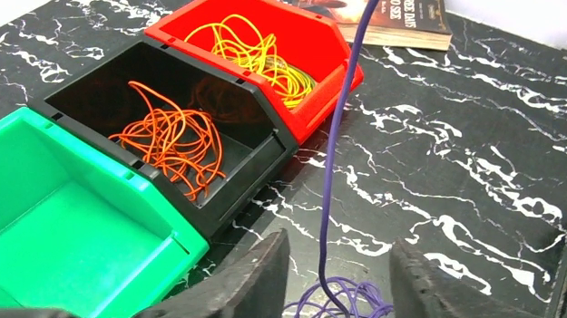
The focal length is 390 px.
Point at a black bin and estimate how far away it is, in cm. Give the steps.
Pixel: (93, 105)
Edges: (99, 64), (263, 185)
Apparent span = sqrt((263 - 99)^2 + (185 - 64)^2) = 204 px
Actual span ≈ 18.3 cm
Distance = focal length * actual span / apparent span = 390 * 18.3 / 204 = 35.0 cm
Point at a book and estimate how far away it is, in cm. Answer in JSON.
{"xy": [409, 24], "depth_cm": 50.6}
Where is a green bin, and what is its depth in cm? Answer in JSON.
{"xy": [83, 247], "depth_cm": 32.4}
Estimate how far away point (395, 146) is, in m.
0.41
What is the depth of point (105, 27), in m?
0.50
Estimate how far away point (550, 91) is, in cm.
46.8
